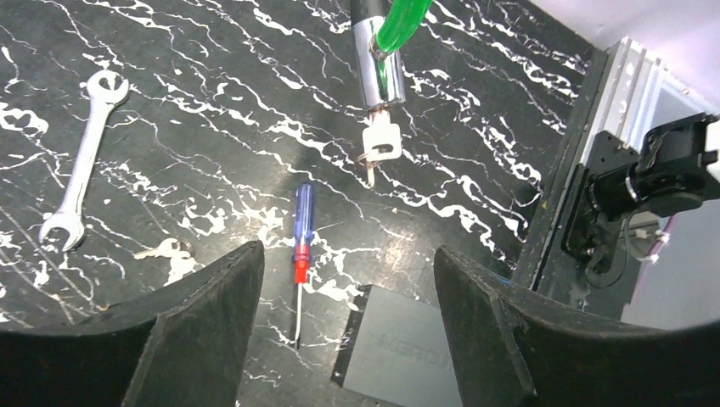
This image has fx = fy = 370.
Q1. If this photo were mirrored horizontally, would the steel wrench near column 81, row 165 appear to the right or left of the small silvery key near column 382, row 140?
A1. right

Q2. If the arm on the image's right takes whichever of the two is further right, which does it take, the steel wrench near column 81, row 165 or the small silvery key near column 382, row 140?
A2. the small silvery key

